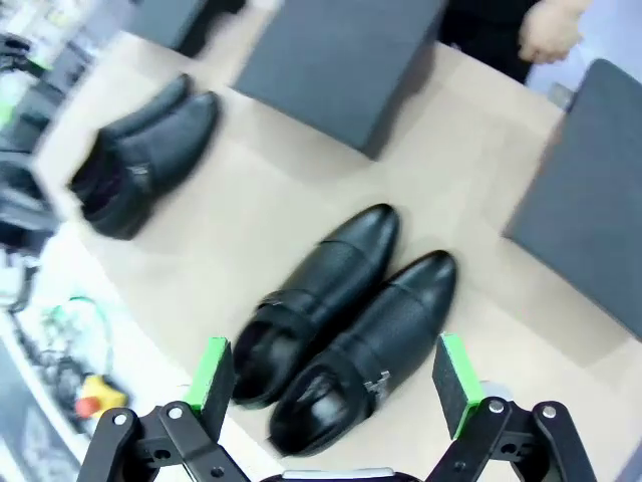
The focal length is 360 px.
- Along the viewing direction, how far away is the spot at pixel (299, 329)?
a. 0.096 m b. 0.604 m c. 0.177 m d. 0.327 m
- d. 0.327 m
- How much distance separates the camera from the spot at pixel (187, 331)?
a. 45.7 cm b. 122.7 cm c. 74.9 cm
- a. 45.7 cm
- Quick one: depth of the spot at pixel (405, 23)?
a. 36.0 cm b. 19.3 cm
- a. 36.0 cm
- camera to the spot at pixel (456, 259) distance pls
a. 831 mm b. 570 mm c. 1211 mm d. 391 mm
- d. 391 mm
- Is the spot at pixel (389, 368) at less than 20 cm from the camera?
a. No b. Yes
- a. No
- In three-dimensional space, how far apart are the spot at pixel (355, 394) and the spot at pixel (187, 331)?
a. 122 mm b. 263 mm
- b. 263 mm
